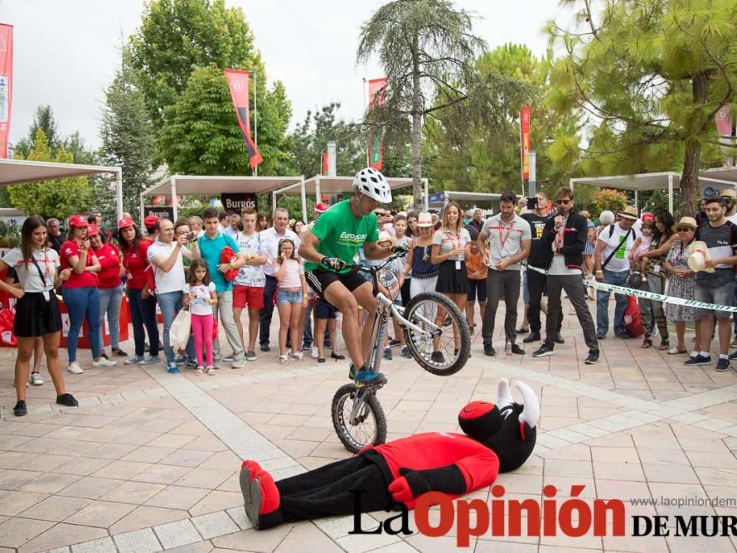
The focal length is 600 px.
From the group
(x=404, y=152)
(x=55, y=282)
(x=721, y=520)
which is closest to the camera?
(x=721, y=520)

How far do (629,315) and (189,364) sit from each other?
6.20 metres

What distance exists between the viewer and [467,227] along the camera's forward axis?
12.0 m

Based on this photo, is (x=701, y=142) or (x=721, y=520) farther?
(x=701, y=142)

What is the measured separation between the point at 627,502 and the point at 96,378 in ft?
20.0

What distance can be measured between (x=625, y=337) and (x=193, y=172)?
2316cm

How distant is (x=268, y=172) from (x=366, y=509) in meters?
26.8

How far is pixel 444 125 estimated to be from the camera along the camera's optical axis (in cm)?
1811

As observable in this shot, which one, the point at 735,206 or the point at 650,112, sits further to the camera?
the point at 650,112

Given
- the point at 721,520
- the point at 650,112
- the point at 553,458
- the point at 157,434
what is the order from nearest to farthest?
the point at 721,520
the point at 553,458
the point at 157,434
the point at 650,112

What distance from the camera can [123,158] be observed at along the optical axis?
97.5ft

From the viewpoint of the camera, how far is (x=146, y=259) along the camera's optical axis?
807cm

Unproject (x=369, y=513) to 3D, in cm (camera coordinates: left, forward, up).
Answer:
(-1, 350, -138)

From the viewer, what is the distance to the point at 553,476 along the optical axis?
12.9 ft

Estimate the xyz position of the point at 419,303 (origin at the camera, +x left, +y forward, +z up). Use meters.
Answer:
(-0.35, 4.16, -0.19)

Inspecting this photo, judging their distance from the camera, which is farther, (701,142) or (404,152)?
(404,152)

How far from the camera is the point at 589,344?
7.28 metres

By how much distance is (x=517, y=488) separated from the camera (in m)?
3.75

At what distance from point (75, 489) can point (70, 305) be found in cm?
400

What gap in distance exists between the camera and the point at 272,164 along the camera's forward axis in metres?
28.9

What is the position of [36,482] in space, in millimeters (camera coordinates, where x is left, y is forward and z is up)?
(2272, 4133, -1406)

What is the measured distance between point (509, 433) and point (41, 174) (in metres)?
10.8

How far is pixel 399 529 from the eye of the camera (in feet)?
10.9
